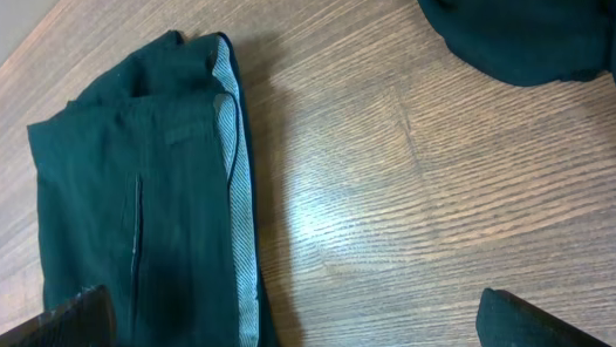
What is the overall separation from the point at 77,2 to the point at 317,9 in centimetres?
31.0

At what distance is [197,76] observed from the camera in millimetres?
268

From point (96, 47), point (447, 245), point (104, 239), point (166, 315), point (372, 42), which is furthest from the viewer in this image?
point (96, 47)

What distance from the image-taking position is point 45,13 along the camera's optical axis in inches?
17.47

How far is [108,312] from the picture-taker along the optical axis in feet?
0.301

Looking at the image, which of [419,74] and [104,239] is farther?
[104,239]

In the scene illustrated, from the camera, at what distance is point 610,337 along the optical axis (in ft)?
0.566

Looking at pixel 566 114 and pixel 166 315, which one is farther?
pixel 166 315

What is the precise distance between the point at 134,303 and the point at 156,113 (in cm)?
14.0

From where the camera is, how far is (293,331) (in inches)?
10.07

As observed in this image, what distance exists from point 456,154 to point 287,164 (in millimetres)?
110

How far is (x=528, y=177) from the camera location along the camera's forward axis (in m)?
0.191

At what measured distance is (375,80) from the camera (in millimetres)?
233

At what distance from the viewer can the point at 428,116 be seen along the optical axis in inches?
8.53

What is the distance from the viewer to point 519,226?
0.630 feet

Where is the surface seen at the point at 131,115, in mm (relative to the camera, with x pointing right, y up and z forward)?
(-134, 44, 287)

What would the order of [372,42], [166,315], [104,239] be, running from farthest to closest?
[104,239], [166,315], [372,42]

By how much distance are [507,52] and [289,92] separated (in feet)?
0.453

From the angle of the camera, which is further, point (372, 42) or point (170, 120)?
point (170, 120)

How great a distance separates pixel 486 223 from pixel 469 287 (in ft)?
0.117

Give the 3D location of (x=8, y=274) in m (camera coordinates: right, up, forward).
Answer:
(-0.368, -0.125, 0.462)

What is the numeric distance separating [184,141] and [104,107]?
96 millimetres

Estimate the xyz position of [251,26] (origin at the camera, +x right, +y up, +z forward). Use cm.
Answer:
(-4.3, 11.1, 28.4)
